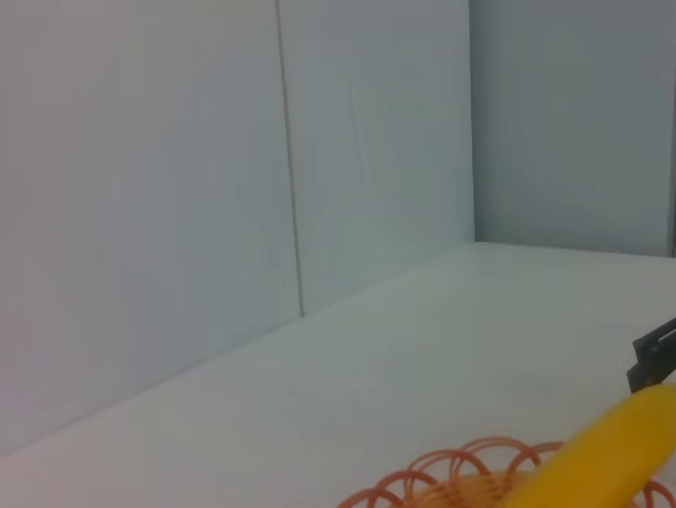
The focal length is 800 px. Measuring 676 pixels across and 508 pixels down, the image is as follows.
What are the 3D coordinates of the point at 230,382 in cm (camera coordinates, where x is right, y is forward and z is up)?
(-8.6, 64.4, -10.3)

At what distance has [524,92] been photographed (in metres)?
1.012

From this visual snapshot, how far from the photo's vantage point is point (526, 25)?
3.249 feet

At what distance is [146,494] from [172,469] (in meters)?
0.031

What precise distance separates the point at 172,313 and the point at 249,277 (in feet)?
0.306

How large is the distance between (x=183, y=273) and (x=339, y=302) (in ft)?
0.744

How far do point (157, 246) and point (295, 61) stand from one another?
233 millimetres

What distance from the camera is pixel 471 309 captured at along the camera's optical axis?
797 mm

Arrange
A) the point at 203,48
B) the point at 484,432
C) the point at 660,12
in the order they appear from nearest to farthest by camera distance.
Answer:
the point at 484,432 < the point at 203,48 < the point at 660,12

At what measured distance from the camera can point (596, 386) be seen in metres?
0.598

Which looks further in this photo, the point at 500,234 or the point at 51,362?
the point at 500,234

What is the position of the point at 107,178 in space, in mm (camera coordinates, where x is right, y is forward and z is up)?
(-170, 591, 56)

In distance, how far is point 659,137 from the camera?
3.051 feet

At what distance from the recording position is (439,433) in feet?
1.749

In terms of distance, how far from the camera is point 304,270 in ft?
2.595

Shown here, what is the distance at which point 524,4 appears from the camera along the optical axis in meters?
0.986

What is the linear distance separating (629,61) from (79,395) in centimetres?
70.4

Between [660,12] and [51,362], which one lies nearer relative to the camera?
[51,362]

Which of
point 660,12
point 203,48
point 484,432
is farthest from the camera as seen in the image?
point 660,12

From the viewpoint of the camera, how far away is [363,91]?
844 millimetres

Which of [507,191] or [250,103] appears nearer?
[250,103]

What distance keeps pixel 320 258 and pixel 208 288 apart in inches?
6.19

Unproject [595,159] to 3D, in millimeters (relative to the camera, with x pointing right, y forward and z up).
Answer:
(312, 979, 114)
